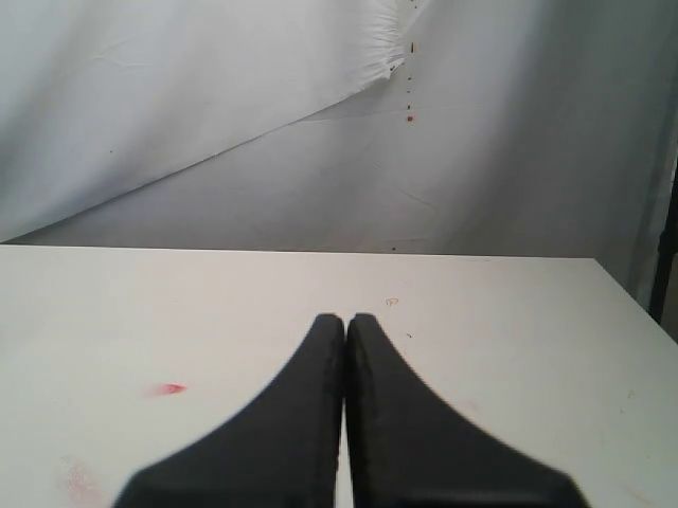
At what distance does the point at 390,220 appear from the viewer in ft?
3.26

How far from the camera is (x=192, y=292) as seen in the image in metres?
0.60

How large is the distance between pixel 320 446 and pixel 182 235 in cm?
98.3

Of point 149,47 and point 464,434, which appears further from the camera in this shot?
point 149,47

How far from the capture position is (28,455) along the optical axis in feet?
1.25

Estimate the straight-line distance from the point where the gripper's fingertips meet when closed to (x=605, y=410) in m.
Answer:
0.40

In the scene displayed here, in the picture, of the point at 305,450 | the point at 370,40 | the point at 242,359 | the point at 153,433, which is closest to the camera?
the point at 305,450

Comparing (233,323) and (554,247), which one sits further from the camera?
(554,247)

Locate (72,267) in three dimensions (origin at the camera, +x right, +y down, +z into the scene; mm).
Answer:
(-334, 43, 663)

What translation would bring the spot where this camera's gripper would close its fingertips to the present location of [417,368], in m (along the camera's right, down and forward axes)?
(0.072, 0.091, 0.361)

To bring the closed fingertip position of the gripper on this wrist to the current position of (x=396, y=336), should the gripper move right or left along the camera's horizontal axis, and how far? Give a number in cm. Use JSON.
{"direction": "right", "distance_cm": 5.8}

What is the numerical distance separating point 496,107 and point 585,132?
0.549 feet

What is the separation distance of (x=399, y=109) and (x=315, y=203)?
0.755ft

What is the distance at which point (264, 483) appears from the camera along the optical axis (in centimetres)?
5.3

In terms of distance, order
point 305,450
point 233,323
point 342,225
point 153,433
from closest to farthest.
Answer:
point 305,450
point 153,433
point 233,323
point 342,225

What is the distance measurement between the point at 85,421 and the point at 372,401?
1.343ft

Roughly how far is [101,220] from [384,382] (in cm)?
100.8

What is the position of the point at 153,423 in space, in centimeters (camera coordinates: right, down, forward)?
(-14.5, 14.9, 41.2)

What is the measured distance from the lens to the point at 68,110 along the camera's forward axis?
2.934ft

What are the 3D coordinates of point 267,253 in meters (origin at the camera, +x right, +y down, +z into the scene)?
(-0.096, 0.027, 0.709)

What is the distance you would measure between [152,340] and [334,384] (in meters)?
0.47

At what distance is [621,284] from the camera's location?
105.4 centimetres

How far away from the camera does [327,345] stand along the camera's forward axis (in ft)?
0.32

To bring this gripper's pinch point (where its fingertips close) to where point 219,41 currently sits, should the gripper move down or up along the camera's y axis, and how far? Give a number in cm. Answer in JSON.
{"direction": "up", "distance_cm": 34.5}

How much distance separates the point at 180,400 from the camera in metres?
0.44

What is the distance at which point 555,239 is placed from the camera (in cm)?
101.1

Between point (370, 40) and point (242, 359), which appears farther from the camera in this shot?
point (370, 40)
